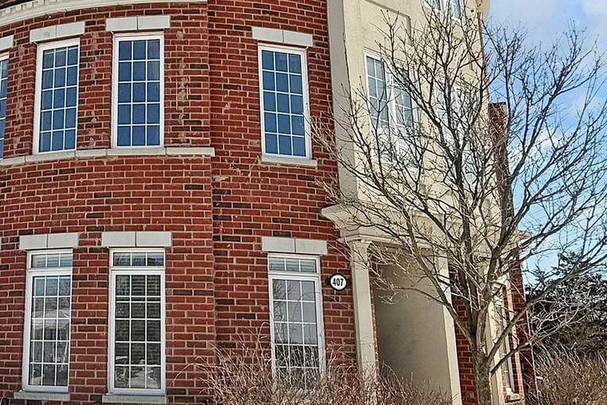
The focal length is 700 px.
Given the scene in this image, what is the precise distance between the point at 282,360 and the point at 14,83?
22.7 feet

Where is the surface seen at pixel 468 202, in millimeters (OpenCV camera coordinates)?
(1584, -11, 7017)

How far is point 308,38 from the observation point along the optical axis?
12423 millimetres

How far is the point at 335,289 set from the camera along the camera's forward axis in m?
11.6

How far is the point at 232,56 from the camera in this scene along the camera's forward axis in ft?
39.4

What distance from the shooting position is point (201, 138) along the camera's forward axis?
11540mm

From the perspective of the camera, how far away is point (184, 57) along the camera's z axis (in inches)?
465

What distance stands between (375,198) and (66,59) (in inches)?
241

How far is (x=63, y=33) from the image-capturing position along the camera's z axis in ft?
39.9

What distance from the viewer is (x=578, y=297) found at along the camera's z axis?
7.99 meters

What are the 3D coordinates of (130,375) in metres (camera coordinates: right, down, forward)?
(-2.70, 2.69, 10.84)

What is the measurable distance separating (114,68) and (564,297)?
8.07 metres

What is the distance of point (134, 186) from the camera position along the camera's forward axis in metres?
11.4

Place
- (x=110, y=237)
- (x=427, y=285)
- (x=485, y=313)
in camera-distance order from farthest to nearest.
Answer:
(x=427, y=285) > (x=110, y=237) > (x=485, y=313)

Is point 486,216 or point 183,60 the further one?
point 183,60

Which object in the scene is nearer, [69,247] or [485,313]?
[485,313]

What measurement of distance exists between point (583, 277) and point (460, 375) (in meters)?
6.00

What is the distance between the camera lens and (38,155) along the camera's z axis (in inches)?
462

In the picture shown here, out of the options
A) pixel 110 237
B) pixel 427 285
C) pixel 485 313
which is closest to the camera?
pixel 485 313

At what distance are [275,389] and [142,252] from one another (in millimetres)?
3577

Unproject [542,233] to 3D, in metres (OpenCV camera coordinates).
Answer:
(2.19, 0.28, 6.79)

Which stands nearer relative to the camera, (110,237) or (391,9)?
(110,237)

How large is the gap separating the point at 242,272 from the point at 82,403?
3.21 meters
